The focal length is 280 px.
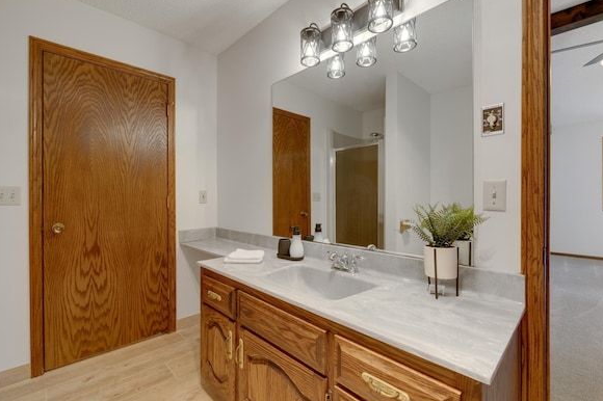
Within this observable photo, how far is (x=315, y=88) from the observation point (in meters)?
1.85

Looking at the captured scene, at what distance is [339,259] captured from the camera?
151 centimetres

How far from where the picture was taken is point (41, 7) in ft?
5.62

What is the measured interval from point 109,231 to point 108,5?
160 centimetres

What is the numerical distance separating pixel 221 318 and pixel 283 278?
374 mm

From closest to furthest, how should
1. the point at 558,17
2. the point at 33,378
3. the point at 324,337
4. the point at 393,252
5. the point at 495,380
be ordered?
the point at 495,380, the point at 324,337, the point at 393,252, the point at 33,378, the point at 558,17

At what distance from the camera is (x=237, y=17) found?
2069mm

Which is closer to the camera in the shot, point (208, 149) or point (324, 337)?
point (324, 337)

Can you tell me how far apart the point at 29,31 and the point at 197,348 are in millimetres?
2423

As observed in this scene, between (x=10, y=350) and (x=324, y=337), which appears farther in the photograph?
(x=10, y=350)

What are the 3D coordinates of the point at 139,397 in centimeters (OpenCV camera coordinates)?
(-95, 115, 161)

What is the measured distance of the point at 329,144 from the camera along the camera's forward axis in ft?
5.90

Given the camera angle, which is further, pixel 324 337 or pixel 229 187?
pixel 229 187

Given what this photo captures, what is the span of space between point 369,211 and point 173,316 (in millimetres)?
1892

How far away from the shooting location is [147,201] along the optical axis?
2.19m

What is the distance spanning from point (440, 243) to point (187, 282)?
212cm

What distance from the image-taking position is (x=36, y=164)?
1.70 metres

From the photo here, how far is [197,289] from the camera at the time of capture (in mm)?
2525

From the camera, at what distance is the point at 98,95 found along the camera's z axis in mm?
1945

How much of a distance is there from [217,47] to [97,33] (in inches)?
35.6

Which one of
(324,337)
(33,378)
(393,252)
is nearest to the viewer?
(324,337)

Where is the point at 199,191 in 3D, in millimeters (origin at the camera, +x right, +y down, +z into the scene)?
(-930, -80, 2499)

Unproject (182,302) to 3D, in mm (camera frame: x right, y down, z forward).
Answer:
(-1049, 897, 2429)
